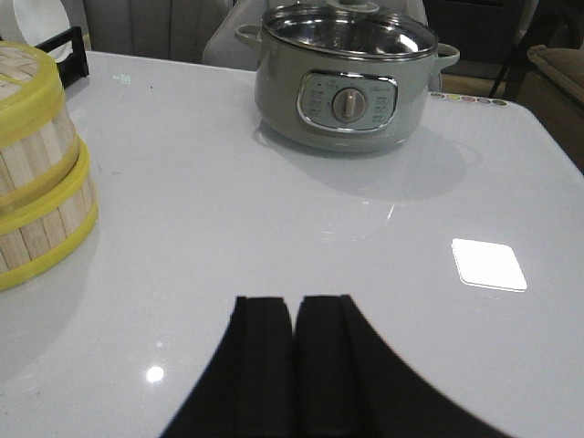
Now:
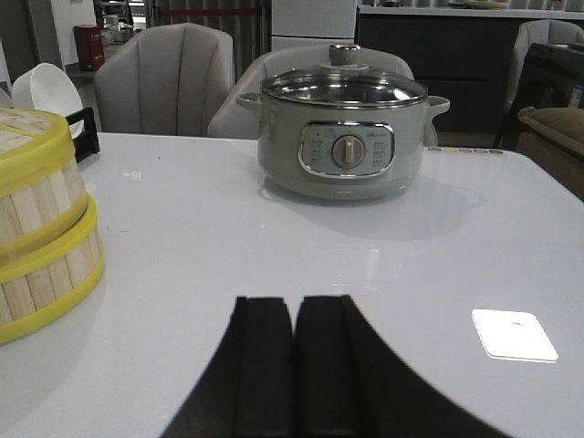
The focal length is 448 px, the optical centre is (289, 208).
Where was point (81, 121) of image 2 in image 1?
[69, 43]
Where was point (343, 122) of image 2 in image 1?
[346, 74]
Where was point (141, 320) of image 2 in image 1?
[135, 273]
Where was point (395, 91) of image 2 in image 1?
[405, 39]
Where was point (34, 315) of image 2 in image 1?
[29, 265]
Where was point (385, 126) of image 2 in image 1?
[389, 80]
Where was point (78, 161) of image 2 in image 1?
[66, 87]
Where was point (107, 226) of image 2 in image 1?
[99, 166]
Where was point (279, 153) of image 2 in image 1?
[277, 99]
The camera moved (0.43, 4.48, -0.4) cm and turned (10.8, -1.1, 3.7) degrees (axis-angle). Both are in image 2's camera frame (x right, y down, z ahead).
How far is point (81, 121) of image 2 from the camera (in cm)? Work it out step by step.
Same point in image 1: (69, 43)
Lens distortion: small
Without the rotation = (69, 43) rotated by (-10.8, 1.1, -3.7) degrees = (82, 148)
Parallax in y = 148 - 121 = 27 px
Pixels from centre = 148 - 208 = -60 px
Depth = (focal length × move down - pixels from centre × move ahead) / parallax = (448 × 4.48 - (-60) × (-0.4)) / 27 = (2007.04 - 24) / 27 = 1983.04 / 27 = 73.4 cm
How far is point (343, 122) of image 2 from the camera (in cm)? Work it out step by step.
Same point in image 1: (346, 74)
Lens distortion: small
Without the rotation = (346, 74) rotated by (-10.8, 1.1, -3.7) degrees = (347, 158)
Parallax in y = 158 - 122 = 36 px
Pixels from centre = 158 - 208 = -50 px
Depth = (focal length × move down - pixels from centre × move ahead) / parallax = (448 × 4.48 - (-50) × (-0.4)) / 36 = (2007.04 - 20) / 36 = 1987.04 / 36 = 55.2 cm
